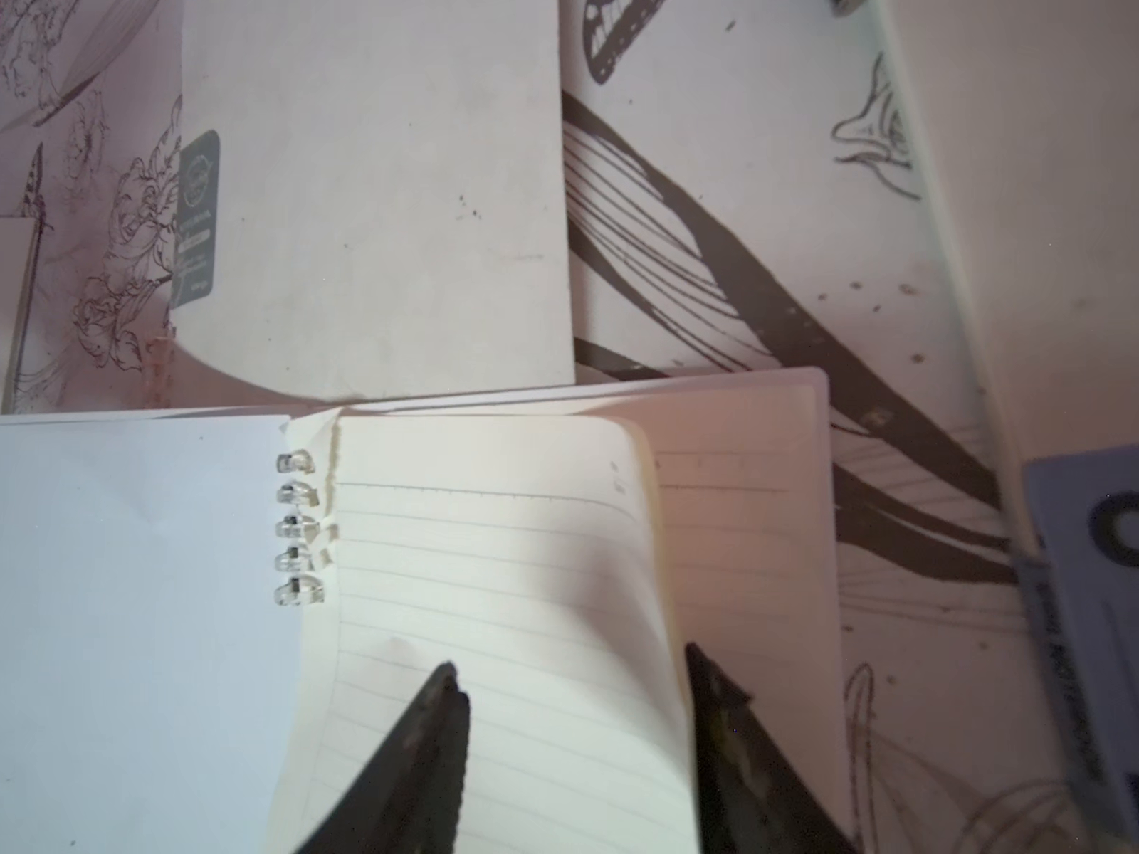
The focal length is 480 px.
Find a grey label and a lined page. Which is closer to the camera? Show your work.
Grey label: at (197, 193), depth ~ 19.8 cm
Lined page: at (496, 544), depth ~ 12.2 cm
Compare the depths: 12.2 < 19.8
Closer: lined page
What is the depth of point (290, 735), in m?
0.151
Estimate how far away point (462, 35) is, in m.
0.141
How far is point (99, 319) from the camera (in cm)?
24.8
